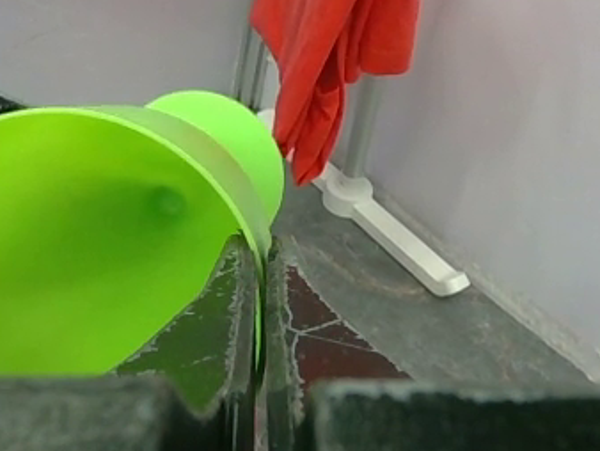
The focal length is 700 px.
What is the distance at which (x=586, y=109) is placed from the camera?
629 millimetres

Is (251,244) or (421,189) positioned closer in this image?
(251,244)

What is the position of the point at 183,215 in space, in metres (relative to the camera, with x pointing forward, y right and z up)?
(0.184, -0.031, 0.003)

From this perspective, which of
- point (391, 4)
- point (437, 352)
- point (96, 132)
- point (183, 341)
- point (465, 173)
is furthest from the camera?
point (465, 173)

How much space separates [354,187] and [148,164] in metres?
0.659

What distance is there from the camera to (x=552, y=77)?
643mm

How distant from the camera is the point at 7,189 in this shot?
150mm

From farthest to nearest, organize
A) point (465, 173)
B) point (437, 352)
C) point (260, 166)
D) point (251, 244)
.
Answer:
point (465, 173), point (437, 352), point (260, 166), point (251, 244)

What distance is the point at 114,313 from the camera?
174 mm

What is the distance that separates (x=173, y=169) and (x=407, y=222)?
0.666m

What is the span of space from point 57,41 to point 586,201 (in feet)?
1.906

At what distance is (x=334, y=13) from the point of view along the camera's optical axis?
496 millimetres

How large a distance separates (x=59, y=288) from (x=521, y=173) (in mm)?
607

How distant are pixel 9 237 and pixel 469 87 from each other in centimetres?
62.8

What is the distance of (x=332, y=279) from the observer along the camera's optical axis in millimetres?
744

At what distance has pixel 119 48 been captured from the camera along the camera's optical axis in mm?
820

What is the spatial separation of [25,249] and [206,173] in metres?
0.063

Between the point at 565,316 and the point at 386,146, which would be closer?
the point at 565,316

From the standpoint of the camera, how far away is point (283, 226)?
2.611 ft

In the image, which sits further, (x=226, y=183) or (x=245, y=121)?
(x=245, y=121)

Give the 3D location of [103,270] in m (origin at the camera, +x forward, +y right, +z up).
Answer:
(0.175, -0.050, -0.011)

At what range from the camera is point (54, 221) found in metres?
0.163

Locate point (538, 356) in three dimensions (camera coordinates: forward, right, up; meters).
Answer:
(0.715, 0.239, -0.130)
